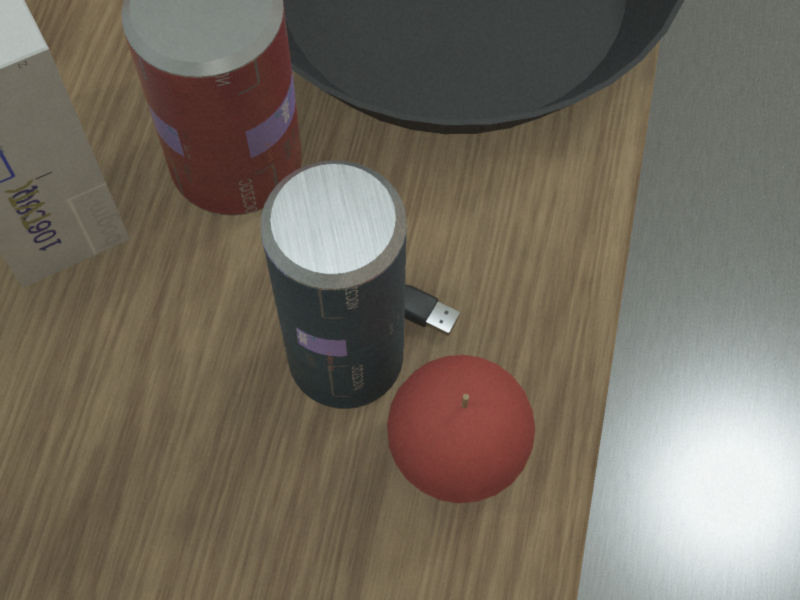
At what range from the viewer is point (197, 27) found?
1.573 feet

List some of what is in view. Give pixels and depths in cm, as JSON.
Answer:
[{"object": "can", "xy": [218, 96], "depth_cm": 48.8}]

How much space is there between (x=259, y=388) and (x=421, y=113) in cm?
16.5

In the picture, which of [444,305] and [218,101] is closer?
[218,101]

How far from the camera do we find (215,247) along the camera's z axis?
0.575 metres

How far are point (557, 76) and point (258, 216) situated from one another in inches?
6.70

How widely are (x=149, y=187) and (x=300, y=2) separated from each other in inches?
5.18

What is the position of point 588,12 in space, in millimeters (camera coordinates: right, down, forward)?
(100, -152, 631)

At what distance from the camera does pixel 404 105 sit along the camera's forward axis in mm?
605

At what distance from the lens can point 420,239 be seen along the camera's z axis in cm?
57.8

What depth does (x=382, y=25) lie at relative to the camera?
626mm

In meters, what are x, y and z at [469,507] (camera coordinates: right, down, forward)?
(0.030, 0.091, 0.522)

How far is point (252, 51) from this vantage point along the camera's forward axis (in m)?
0.477

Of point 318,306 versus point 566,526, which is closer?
point 318,306

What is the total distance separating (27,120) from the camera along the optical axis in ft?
1.531

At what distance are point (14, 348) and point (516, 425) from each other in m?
0.237

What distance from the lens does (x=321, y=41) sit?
622mm
